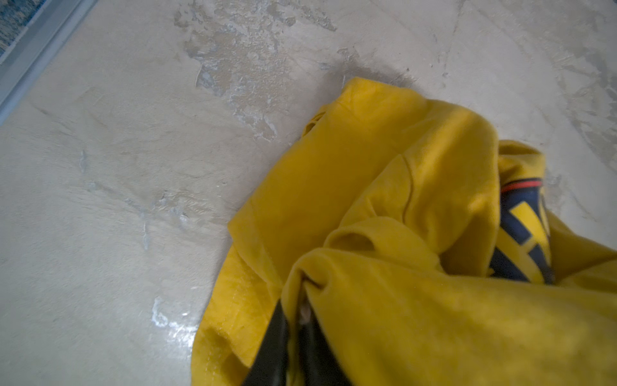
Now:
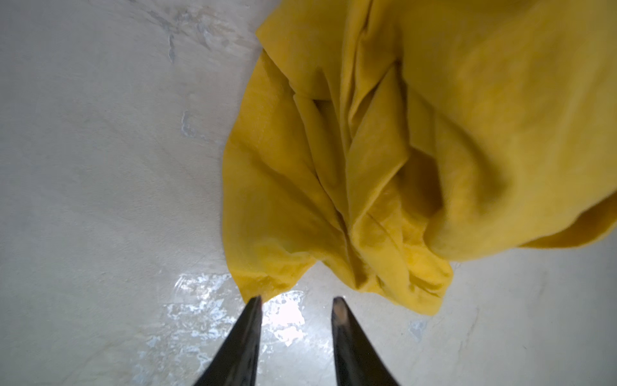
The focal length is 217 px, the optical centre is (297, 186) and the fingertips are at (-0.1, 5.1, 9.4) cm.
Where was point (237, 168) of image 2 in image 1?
[206, 365]
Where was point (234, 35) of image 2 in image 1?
[210, 214]
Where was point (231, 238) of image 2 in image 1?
out of view
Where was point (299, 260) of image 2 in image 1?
out of view
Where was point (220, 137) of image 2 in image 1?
[191, 322]
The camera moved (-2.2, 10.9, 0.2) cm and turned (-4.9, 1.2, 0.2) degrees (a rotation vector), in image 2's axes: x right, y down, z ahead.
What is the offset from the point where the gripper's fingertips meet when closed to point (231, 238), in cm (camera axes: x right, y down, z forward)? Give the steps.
In image 1: out of view, so can't triangulate
Depth by eye ≈ 14.7 cm
Right of the camera ≈ -4.4 cm
Down from the camera ≈ 3.3 cm
From the fingertips = (right, down, depth) − fingertips = (-4.4, 3.3, 14.7) − (-0.1, 5.1, 9.4) = (-4.3, -1.8, 5.3) cm
Between the fingers? no
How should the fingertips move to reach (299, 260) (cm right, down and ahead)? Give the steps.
In image 1: out of view, so can't triangulate
Depth by eye ≈ 13.4 cm
Right of the camera ≈ 0.1 cm
Down from the camera ≈ 4.3 cm
From the fingertips = (right, down, depth) − fingertips = (0.1, 4.3, 13.4) − (-0.1, 5.1, 9.4) = (0.2, -0.8, 4.0) cm
Between the fingers? no
